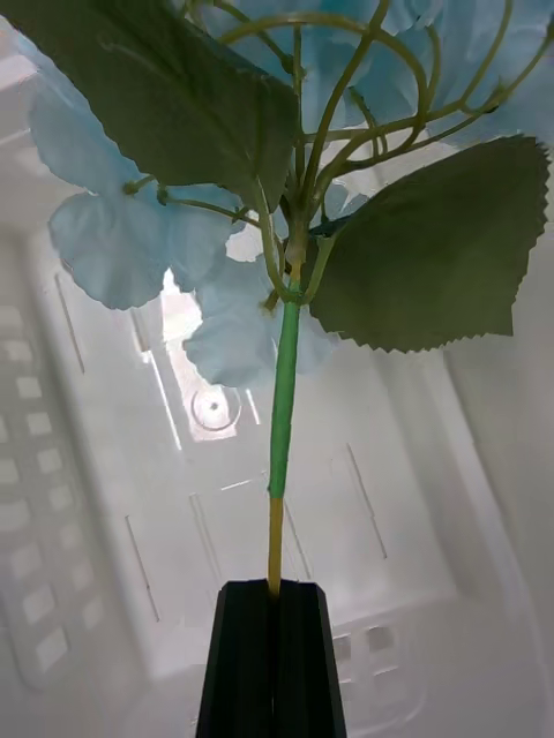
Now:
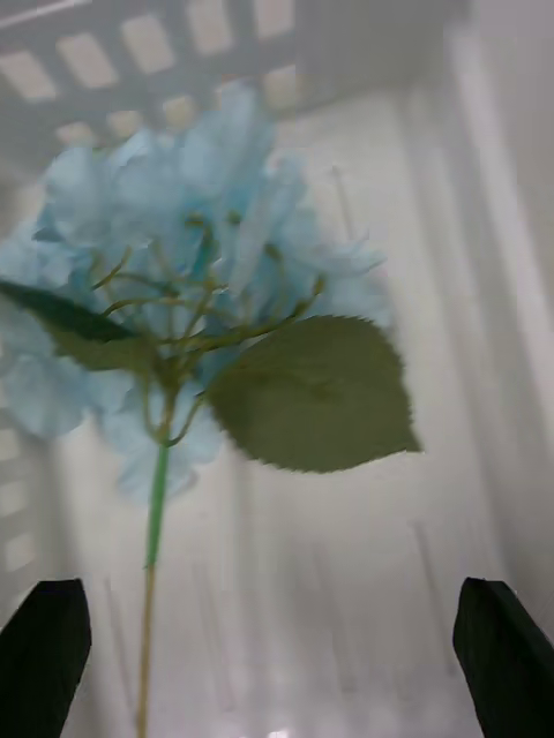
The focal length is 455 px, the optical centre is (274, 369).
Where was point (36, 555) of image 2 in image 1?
[68, 502]
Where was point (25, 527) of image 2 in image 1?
[59, 482]
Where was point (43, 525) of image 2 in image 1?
[71, 482]
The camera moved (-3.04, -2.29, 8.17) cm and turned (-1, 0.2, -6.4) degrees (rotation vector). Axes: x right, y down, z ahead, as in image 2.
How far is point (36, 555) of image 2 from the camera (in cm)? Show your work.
Match in image 1: (68, 502)
Lens distortion: small
Without the rotation = (68, 502) rotated by (1, -0.2, 6.4) degrees = (54, 470)
Shift in y = 470 - 555 = -85 px
Pixels from centre = 470 - 369 = 101 px
Depth = (focal length × move down - pixels from centre × move ahead) / shift = (455 × (-2.29) - 101 × 8.17) / (-85) = (-1041.95 - 825.17) / (-85) = -1867.12 / (-85) = 22.0 cm
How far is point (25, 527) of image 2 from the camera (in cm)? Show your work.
Match in image 1: (59, 482)
Lens distortion: small
Without the rotation = (59, 482) rotated by (1, -0.2, 6.4) degrees = (47, 449)
Shift in y = 449 - 527 = -78 px
Pixels from centre = 449 - 369 = 80 px
Depth = (focal length × move down - pixels from centre × move ahead) / shift = (455 × (-2.29) - 80 × 8.17) / (-78) = (-1041.95 - 653.6) / (-78) = -1695.55 / (-78) = 21.7 cm
